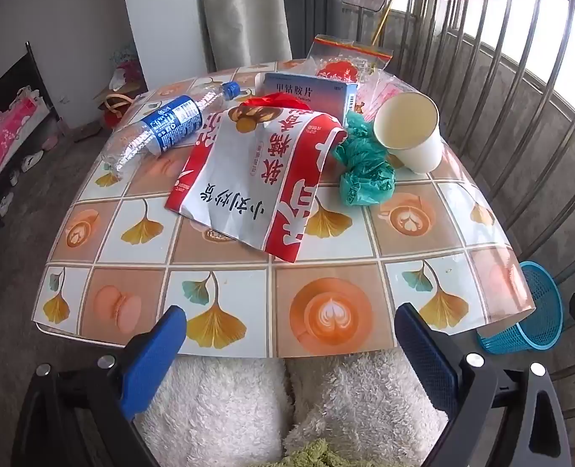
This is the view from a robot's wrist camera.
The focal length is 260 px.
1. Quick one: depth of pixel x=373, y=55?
Maybe 30.1 cm.
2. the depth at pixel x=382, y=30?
116.9 cm.
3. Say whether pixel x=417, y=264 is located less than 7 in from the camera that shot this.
nope
